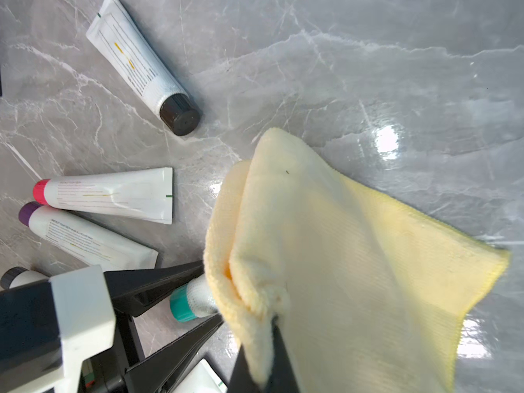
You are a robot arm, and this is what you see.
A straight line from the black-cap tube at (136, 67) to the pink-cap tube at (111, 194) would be 4 in long.
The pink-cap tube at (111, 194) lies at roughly 10 in from the camera.
